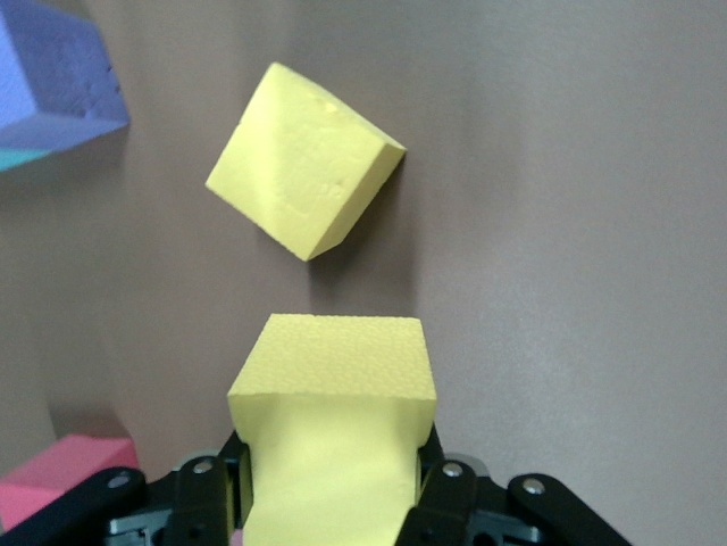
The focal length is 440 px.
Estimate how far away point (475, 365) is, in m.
0.252
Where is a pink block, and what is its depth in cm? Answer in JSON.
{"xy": [74, 457], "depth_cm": 31.1}
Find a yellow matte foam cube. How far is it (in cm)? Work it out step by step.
Pixel: (301, 165)
Edge pixels: (255, 223), (343, 102)
Span in pixels = √((343 - 255)² + (223 - 102)²) = 150 px
True span ≈ 6.5 cm
Distance = focal length × true span / span in pixels = 440 × 6.5 / 150 = 19.1 cm
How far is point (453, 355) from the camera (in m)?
0.254
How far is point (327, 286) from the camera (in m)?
0.262
